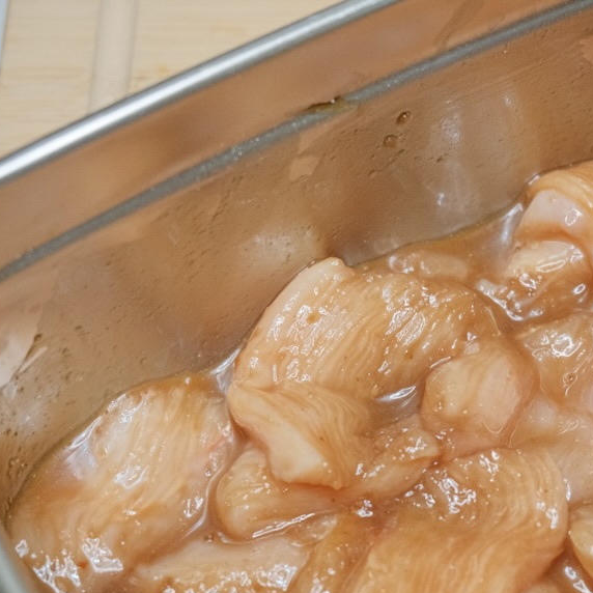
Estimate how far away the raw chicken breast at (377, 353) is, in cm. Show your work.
Edge pixels: (459, 284), (272, 474)
Real size ≈ 5.4 cm
Size in pixels = √((459 - 272)² + (474 - 284)²) = 267 px
Focal length ≈ 2000 px
Depth = focal length × real size / size in pixels = 2000 × 5.4 / 267 = 40.4 cm
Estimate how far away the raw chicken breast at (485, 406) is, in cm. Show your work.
Edge pixels: (425, 429), (534, 368)
Real size ≈ 2.5 cm
Size in pixels = √((534 - 425)² + (429 - 368)²) = 125 px
Depth = focal length × real size / size in pixels = 2000 × 2.5 / 125 = 40.0 cm
